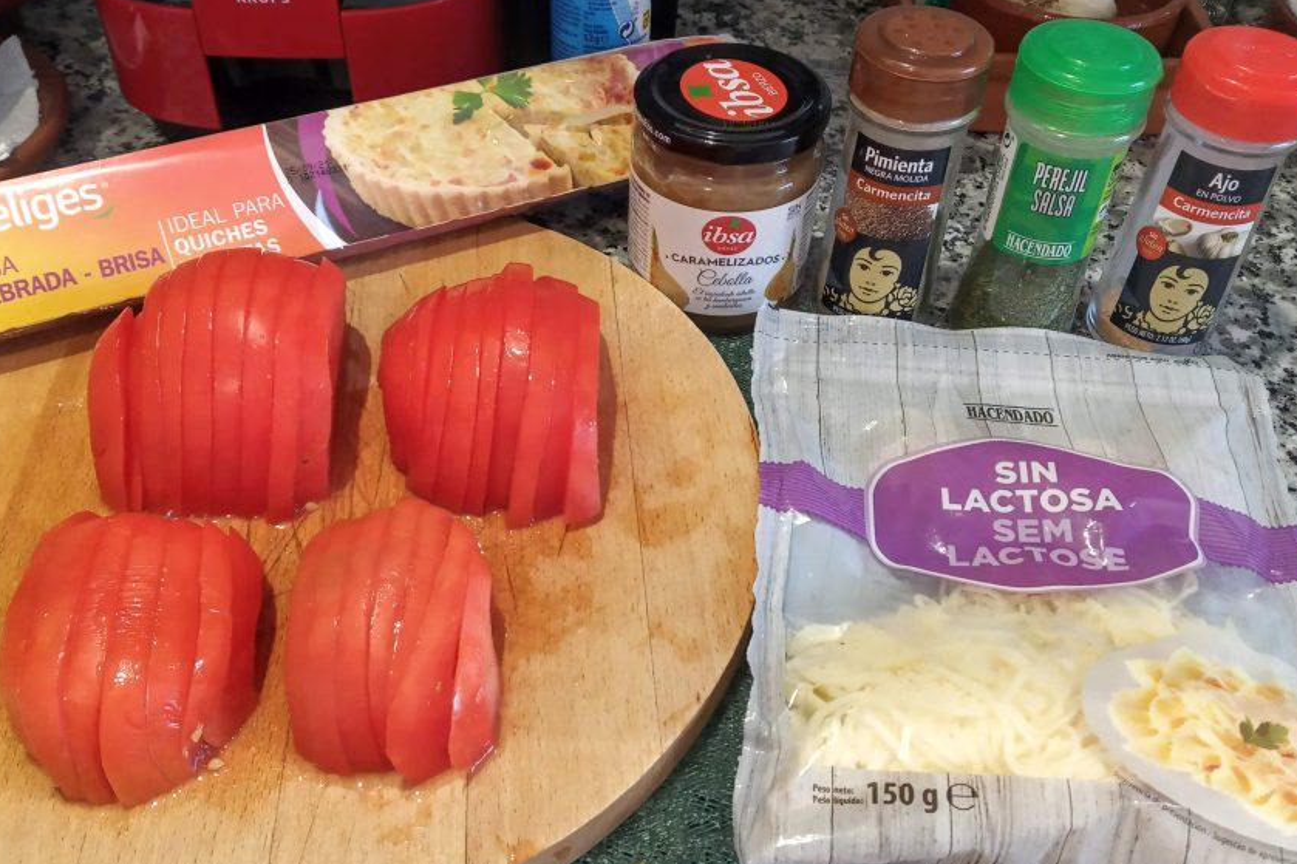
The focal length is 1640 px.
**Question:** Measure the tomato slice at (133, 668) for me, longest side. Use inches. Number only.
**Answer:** 2.9

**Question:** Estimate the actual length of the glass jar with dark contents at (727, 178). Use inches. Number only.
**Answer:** 3.5

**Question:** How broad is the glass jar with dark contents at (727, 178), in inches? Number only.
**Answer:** 2.2

